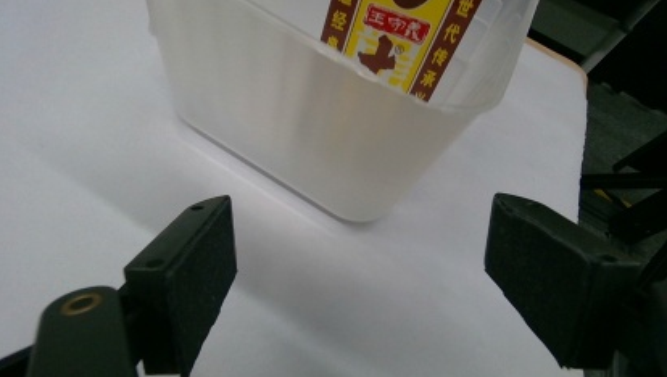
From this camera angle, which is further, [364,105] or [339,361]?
[339,361]

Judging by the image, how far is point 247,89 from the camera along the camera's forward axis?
138mm

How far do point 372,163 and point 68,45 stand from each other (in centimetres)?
19.4

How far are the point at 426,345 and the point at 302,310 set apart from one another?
0.059 metres

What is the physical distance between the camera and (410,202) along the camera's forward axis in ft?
0.669

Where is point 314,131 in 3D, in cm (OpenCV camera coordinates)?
(-0.7, -2.2, 13.5)

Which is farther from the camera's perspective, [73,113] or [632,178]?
[632,178]

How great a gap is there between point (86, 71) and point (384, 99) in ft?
0.589

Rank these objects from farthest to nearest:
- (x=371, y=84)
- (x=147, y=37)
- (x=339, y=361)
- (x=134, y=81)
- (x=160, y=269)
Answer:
1. (x=147, y=37)
2. (x=134, y=81)
3. (x=339, y=361)
4. (x=371, y=84)
5. (x=160, y=269)

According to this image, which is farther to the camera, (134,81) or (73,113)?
(134,81)

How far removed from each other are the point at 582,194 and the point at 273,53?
154.9 centimetres

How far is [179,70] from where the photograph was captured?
152 millimetres

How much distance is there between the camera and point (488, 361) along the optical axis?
0.163m

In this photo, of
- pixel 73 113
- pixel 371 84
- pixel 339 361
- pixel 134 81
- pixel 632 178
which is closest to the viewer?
pixel 371 84

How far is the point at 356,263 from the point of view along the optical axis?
6.80 inches

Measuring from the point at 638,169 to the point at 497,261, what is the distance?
5.035 ft

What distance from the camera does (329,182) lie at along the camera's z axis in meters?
0.157

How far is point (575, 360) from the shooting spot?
0.069m

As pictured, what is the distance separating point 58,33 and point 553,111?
36.7 cm

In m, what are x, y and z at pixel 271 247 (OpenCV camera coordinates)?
(-0.029, 0.028, 0.166)

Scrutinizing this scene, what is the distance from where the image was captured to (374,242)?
0.183 meters

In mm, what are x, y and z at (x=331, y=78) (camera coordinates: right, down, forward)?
(-1, -35, 111)

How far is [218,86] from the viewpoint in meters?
0.147
